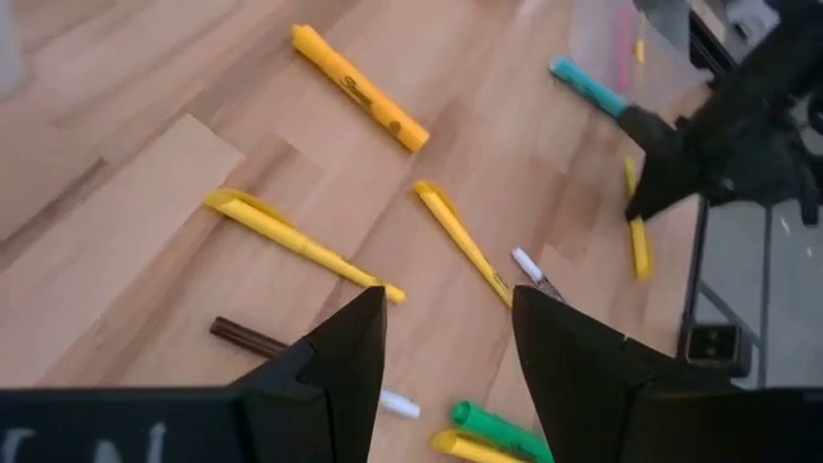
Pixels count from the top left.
Query: to reach the green marker @ (476, 422) the gripper should move how much each direction in its frame
Answer in cm. Use a full sentence.
Result: The fingertips will meet the green marker @ (476, 422) after a gripper-frame move of 3.0 centimeters right, 15.6 centimeters down and 12.1 centimeters forward.
Query: State whether the yellow marker @ (233, 203) appears left or right of the gripper. Use a full sentence.
Result: In this image, the yellow marker @ (233, 203) sits on the gripper's left.
Query: Tell me how far into the scene the yellow marker @ (233, 203) sits, measured from the camera. Answer in cm. Use a full sentence.
Result: As far as I can tell, the yellow marker @ (233, 203) is 24.1 centimeters from the camera.
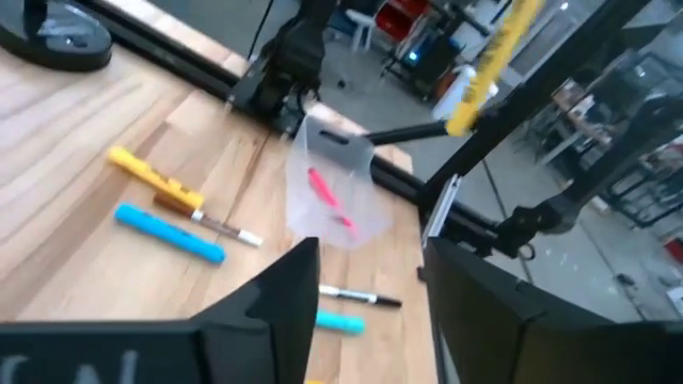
Query: State whether the yellow marker @ (122, 158) appears left or right of the gripper. Use a full sentence.
Result: In this image, the yellow marker @ (122, 158) sits on the gripper's left.
Query: Tell me how far into the scene the yellow marker @ (122, 158) sits, measured from the camera. Answer in cm. Use a full sentence.
Result: As far as I can tell, the yellow marker @ (122, 158) is 40.2 centimeters from the camera.
